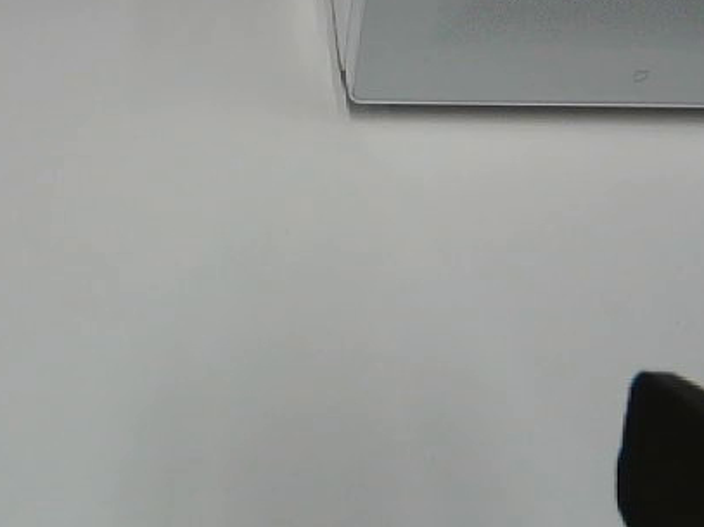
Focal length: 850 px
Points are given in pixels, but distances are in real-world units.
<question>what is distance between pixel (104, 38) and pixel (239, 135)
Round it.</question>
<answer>5 inches.</answer>
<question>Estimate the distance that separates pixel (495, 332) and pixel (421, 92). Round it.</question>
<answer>6 inches.</answer>
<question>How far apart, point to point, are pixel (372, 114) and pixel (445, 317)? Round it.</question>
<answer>6 inches.</answer>
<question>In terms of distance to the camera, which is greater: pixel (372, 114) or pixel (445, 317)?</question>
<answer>Pixel (372, 114).</answer>
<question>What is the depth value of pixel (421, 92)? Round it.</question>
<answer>20 inches.</answer>
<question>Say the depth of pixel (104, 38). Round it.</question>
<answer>22 inches.</answer>
